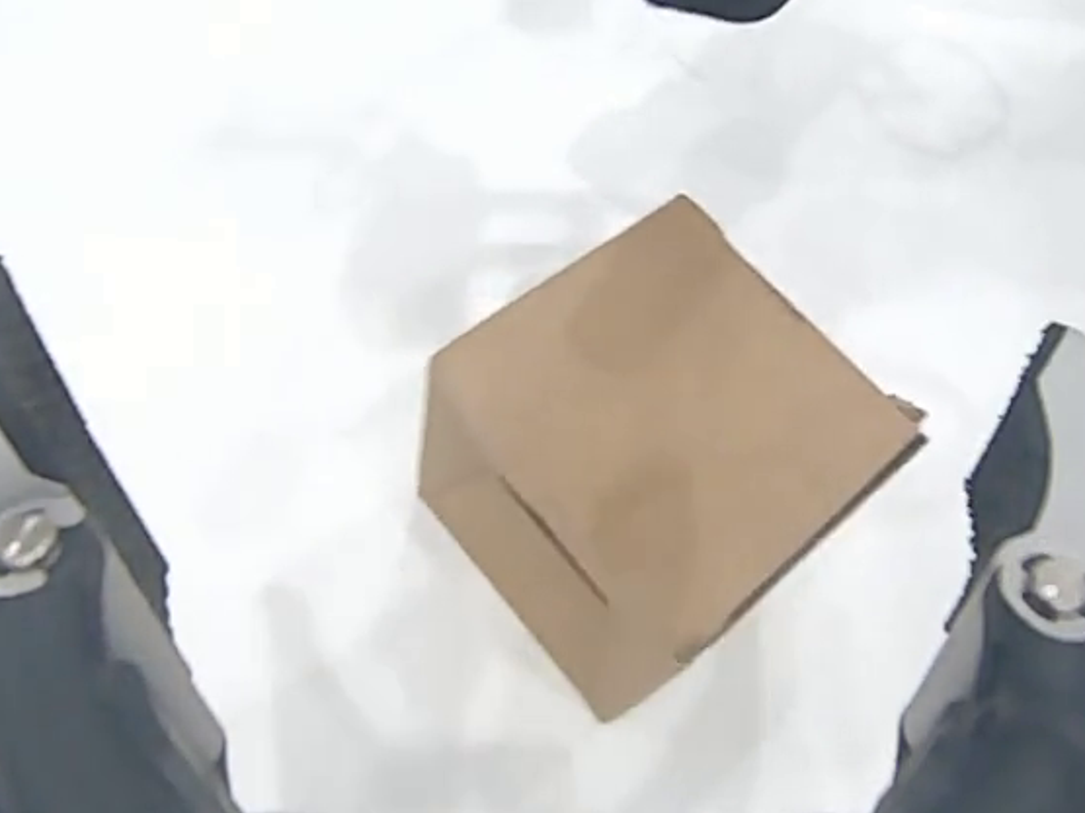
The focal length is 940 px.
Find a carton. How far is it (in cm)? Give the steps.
Pixel: (656, 455)
Edges: (534, 287), (773, 583)
Apparent size = √((773 − 534)² + (583 − 287)²) = 380 px
Real size ≈ 7.8 cm
Distance = focal length × real size / apparent size = 940 × 7.8 / 380 = 19.3 cm
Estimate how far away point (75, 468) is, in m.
0.097
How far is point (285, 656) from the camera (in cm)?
23.6
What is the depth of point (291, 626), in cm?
23.9
